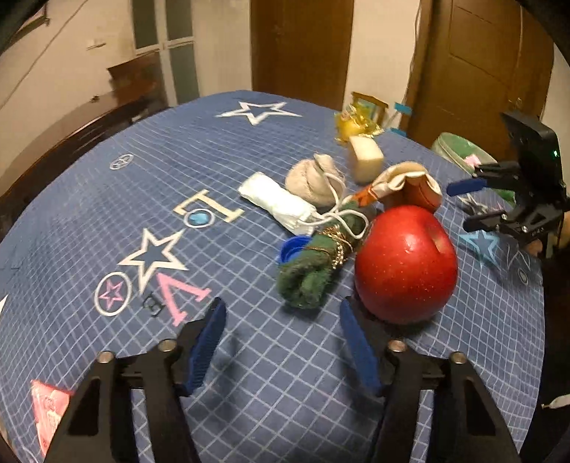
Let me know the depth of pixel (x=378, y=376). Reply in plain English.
Around 5.9 cm.
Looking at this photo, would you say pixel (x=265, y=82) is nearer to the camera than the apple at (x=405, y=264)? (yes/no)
no
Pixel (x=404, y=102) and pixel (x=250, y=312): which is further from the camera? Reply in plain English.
Pixel (x=404, y=102) sits farther back.
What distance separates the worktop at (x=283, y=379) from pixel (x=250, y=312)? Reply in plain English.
I get 5.1 cm.
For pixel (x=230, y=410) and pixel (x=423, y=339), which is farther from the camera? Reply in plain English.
That would be pixel (x=423, y=339).
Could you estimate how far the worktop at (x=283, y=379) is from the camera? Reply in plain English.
It's 11.8 cm away.
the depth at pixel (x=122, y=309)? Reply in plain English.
13.8 cm, roughly.
